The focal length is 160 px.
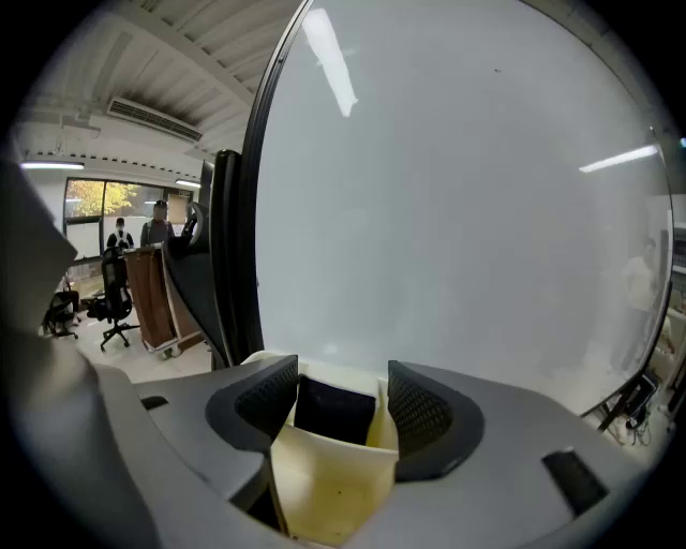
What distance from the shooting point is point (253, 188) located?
10.5 centimetres

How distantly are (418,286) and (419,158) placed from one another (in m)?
0.087

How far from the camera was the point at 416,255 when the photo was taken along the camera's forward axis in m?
0.099

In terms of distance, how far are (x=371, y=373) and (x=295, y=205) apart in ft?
0.436

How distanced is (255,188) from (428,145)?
5.03 inches

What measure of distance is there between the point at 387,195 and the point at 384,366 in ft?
0.391

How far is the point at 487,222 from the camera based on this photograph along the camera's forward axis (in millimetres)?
86

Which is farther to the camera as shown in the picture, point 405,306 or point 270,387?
point 405,306

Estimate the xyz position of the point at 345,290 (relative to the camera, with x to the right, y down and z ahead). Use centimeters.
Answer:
(0.1, 1.1, 10.8)

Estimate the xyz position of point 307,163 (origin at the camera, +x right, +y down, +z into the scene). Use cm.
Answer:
(-2.5, -7.5, 9.7)

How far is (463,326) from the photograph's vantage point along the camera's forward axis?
9.8cm

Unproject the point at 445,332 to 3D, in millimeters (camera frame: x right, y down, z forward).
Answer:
(72, 43, 101)

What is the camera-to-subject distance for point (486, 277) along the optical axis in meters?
0.091

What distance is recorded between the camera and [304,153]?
96mm

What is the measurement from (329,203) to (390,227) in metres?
0.045

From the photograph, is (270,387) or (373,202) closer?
(270,387)

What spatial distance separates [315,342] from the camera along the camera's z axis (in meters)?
0.116

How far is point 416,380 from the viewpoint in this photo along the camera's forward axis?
0.234 ft

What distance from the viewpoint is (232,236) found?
0.110m

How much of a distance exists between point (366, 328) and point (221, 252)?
125mm

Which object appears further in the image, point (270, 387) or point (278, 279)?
point (278, 279)
